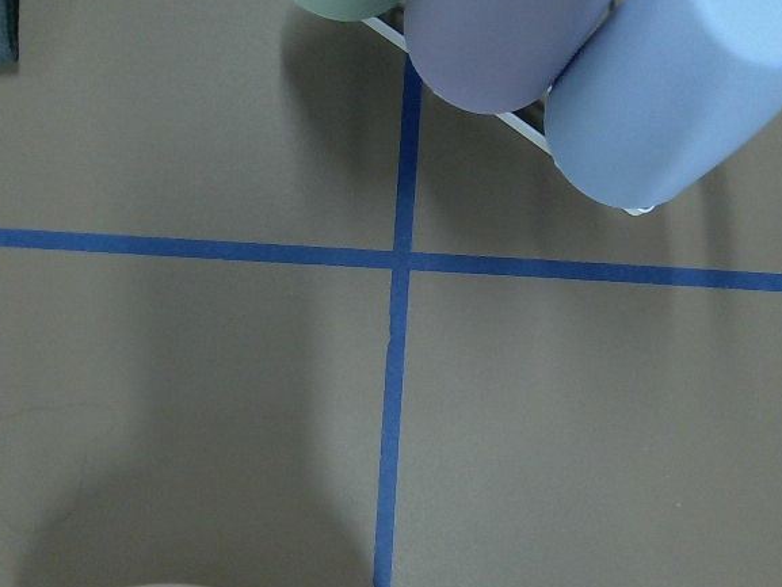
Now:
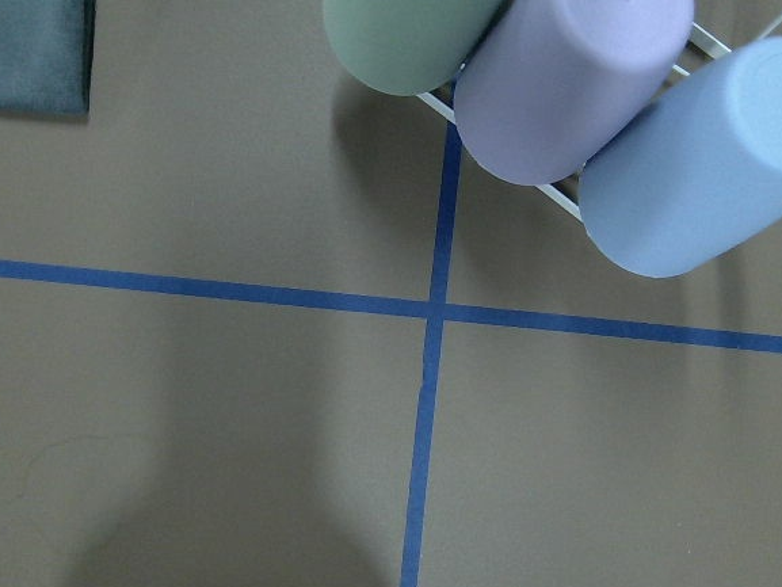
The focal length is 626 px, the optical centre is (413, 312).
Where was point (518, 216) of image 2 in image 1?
[486, 154]
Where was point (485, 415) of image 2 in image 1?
[458, 369]
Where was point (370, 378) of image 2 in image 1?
[334, 335]
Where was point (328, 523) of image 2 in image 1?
[297, 489]
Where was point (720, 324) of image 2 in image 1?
[707, 263]
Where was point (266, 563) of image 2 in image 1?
[233, 533]
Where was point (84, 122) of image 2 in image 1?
[13, 71]
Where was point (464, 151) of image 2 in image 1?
[425, 86]
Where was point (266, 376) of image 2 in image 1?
[223, 337]
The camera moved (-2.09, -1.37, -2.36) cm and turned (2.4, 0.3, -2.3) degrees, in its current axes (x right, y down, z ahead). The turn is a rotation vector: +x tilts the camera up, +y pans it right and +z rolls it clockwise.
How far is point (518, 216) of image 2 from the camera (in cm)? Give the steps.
Same point in image 1: (486, 154)
Lens distortion: small
Corrected for the turn = (486, 154) rotated by (-2.4, -0.3, 2.3) degrees = (488, 185)
Disparity in y = 185 − 216 = -31 px
Pixels from centre = 185 − 312 = -127 px
Depth = (focal length × move down − pixels from centre × move ahead) / disparity = (626 × (-1.37) − (-127) × (-2.36)) / (-31) = (-857.62 − 299.72) / (-31) = -1157.34 / (-31) = 37.3 cm
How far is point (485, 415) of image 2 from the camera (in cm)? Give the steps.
Same point in image 1: (458, 369)
Lens distortion: small
Corrected for the turn = (458, 369) rotated by (-2.4, -0.3, 2.3) degrees = (452, 397)
Disparity in x = 452 − 485 = -33 px
Pixels from centre = 452 − 413 = 39 px
Depth = (focal length × move right − pixels from centre × move ahead) / disparity = (626 × (-2.09) − 39 × (-2.36)) / (-33) = (-1308.34 − (-92.04)) / (-33) = -1216.3 / (-33) = 36.9 cm
